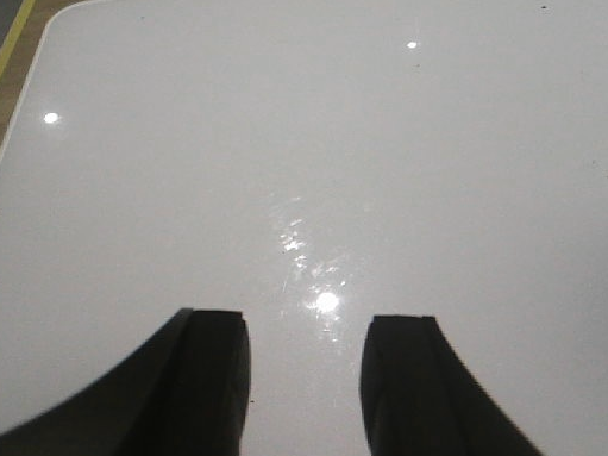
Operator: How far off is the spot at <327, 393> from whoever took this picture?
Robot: 43.1 centimeters
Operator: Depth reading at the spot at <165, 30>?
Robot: 74.9 centimeters
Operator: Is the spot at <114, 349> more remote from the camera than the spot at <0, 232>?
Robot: no
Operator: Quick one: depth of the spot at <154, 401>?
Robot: 8.6 centimeters
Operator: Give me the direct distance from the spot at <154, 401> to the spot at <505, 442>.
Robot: 5.0 centimeters
